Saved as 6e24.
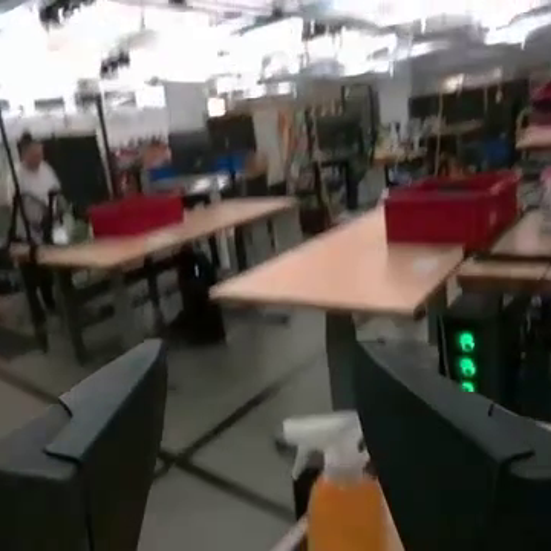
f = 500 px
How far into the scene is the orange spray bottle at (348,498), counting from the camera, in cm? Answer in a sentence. The camera sees the orange spray bottle at (348,498) at a depth of 46.8cm.
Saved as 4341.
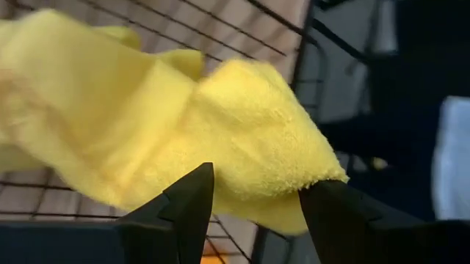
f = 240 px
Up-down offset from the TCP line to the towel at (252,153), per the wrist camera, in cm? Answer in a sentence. The up/down offset of the towel at (252,153) from the tool axis, in the gripper's own frame, is 1.2cm up.
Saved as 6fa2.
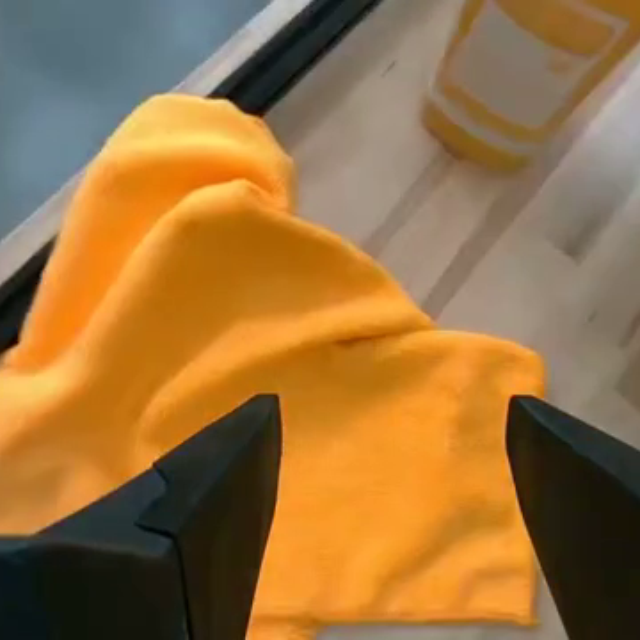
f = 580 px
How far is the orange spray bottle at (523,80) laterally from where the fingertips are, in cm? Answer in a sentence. Laterally, the orange spray bottle at (523,80) lies away from the gripper tips by 6.7cm to the right.
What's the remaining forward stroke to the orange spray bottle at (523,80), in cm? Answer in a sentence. To be level with the orange spray bottle at (523,80), the gripper must still advance 18.2cm.
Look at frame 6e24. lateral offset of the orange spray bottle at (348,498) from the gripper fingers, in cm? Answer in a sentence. In the left-right direction, the orange spray bottle at (348,498) is displaced from the claw by 10.9cm to the right.
